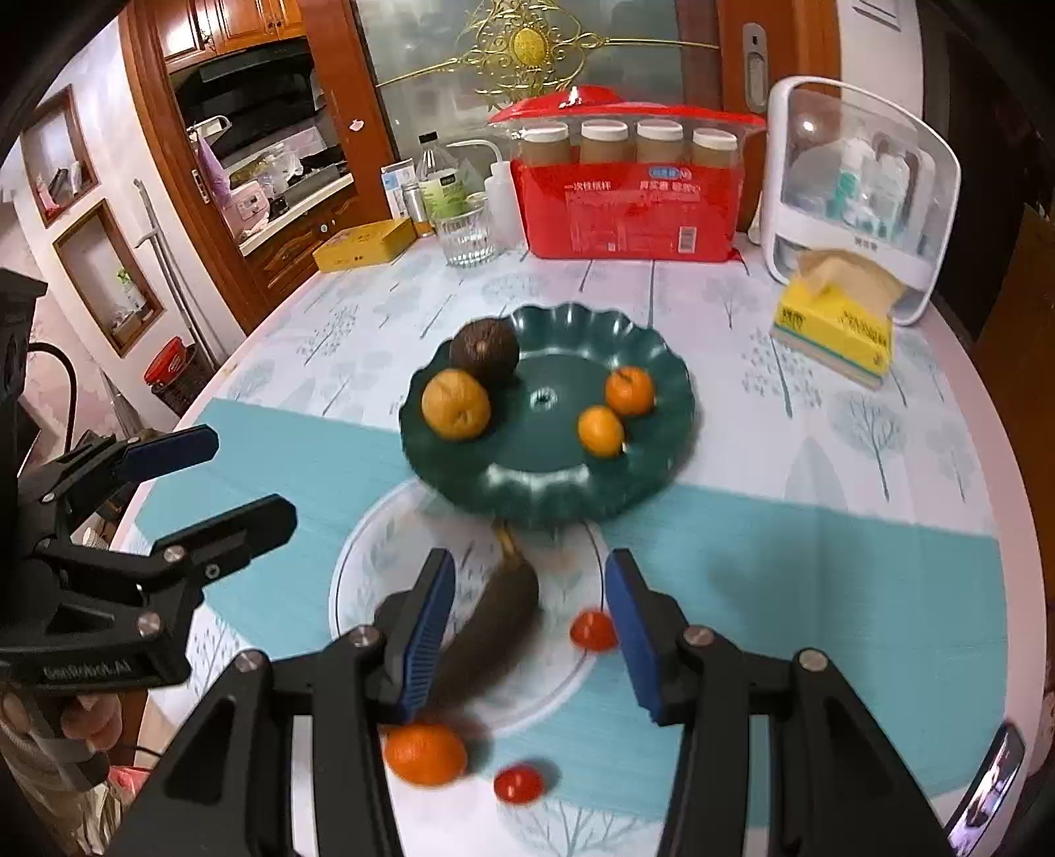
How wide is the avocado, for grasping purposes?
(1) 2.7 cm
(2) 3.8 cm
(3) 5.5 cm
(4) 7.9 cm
(3) 5.5 cm

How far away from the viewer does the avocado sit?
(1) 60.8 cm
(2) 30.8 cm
(2) 30.8 cm

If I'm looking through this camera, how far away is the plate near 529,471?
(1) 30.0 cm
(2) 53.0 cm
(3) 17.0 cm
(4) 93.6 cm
(1) 30.0 cm

